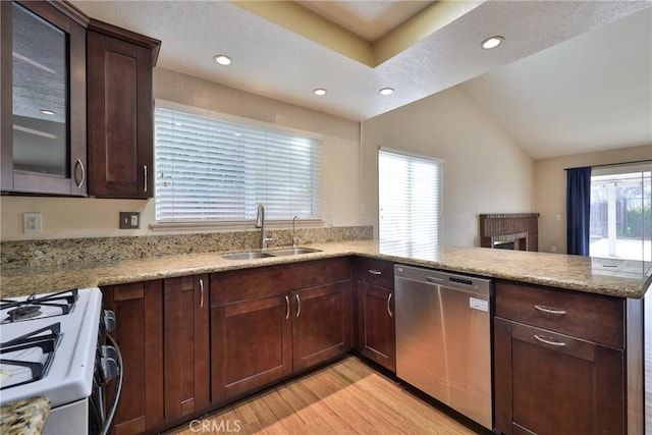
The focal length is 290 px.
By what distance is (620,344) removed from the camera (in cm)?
116

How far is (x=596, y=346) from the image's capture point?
121 centimetres

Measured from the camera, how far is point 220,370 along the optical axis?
1.73 metres

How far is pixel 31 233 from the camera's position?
1647 mm

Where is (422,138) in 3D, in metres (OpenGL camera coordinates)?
(1.41, 1.16, -4.21)

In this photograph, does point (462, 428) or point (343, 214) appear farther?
point (343, 214)

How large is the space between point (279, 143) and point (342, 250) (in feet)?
3.87

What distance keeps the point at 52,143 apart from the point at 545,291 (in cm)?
248

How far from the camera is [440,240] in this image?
176 inches

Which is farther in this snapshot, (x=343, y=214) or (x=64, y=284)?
(x=343, y=214)

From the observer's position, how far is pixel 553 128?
19.1 feet

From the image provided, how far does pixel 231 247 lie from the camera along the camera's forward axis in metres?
2.39

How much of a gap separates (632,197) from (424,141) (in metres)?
5.15

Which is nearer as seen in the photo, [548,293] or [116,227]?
[548,293]

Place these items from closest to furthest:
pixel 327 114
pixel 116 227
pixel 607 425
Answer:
pixel 607 425 → pixel 116 227 → pixel 327 114

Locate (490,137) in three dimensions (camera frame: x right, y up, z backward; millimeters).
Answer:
(3245, 1587, -5660)

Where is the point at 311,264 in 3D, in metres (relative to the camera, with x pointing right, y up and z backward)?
(-0.11, -0.35, -2.13)

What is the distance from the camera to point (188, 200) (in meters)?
2.21

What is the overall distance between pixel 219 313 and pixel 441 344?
4.46ft

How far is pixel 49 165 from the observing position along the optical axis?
54.4 inches

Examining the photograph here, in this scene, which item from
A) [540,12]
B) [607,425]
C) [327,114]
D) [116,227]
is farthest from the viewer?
[327,114]

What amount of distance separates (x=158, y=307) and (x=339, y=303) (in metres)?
1.28

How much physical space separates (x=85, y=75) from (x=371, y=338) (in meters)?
2.47
